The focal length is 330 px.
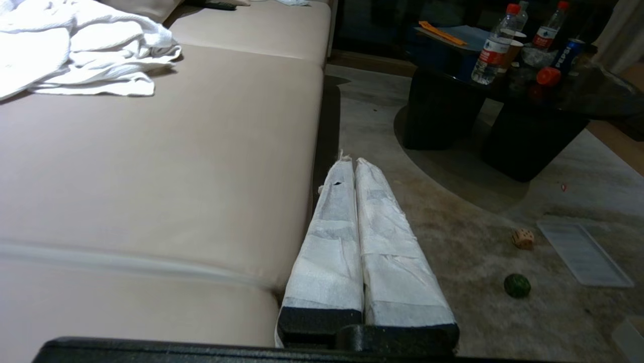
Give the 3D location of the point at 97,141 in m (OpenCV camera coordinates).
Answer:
(-0.355, -0.076, 0.504)

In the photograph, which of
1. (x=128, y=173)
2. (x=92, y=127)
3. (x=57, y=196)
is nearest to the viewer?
(x=57, y=196)

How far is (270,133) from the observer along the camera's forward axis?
592 millimetres

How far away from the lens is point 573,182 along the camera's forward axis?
1.493m

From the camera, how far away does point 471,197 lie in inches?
50.22

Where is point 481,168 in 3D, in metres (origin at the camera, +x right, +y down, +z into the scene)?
(0.706, -0.099, 1.459)

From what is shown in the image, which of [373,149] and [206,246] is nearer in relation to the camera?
[206,246]

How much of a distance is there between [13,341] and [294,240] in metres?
0.284

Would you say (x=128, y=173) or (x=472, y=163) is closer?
(x=128, y=173)

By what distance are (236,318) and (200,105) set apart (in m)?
0.441

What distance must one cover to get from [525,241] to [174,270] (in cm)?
110.0

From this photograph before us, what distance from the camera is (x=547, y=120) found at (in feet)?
3.986

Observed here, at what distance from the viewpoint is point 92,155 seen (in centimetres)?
48.0

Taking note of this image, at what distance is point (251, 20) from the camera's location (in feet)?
3.847

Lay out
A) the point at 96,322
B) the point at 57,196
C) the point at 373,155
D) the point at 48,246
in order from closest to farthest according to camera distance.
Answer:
the point at 96,322 → the point at 48,246 → the point at 57,196 → the point at 373,155

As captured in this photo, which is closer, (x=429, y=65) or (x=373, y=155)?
(x=429, y=65)

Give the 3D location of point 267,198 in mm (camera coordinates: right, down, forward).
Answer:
(-82, 12, 470)

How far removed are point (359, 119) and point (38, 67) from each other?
1263 mm

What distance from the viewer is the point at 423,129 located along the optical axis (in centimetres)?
139.8

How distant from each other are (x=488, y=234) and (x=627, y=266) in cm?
47.8

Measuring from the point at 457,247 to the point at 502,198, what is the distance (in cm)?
40.6

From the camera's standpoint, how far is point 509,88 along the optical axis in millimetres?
990

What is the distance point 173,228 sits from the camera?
1.327ft
